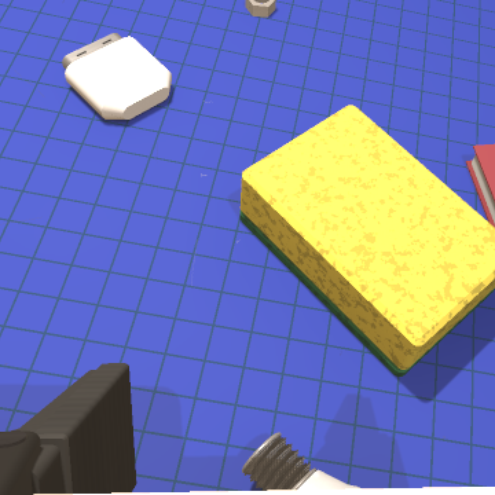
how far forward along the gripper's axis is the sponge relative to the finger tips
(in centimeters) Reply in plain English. Around 11.2 cm forward.
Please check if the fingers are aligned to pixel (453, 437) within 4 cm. No.
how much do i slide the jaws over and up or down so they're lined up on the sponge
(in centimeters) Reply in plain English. The move is 1.5 cm to the right and 2.0 cm up.
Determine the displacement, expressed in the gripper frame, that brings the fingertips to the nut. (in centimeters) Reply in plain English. 3.4 cm to the left, 11.5 cm up and 22.0 cm forward to reach the nut.
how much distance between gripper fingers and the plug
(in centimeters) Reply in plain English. I'd put it at 20.7 cm.
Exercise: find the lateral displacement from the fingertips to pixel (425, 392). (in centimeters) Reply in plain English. Estimate: 3.3 cm to the right.
